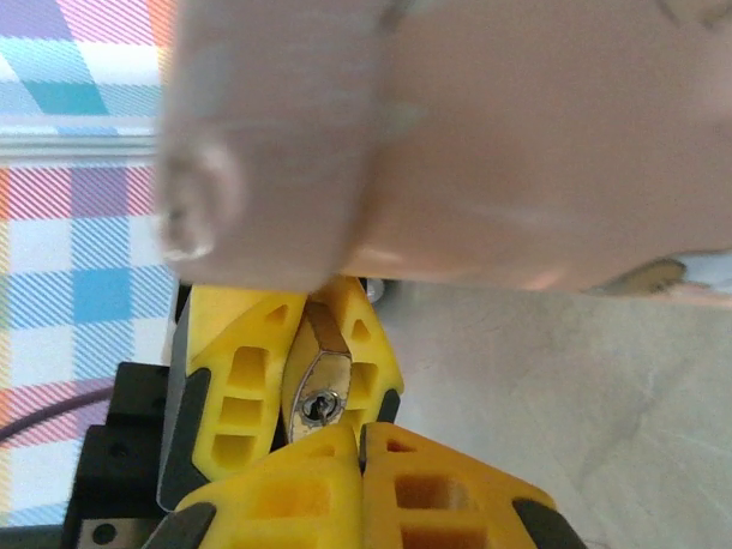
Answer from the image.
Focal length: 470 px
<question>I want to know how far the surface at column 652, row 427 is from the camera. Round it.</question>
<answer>approximately 13 centimeters</answer>
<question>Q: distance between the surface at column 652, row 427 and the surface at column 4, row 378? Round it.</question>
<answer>approximately 84 centimeters</answer>
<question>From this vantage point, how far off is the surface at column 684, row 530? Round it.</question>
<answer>approximately 12 centimeters</answer>
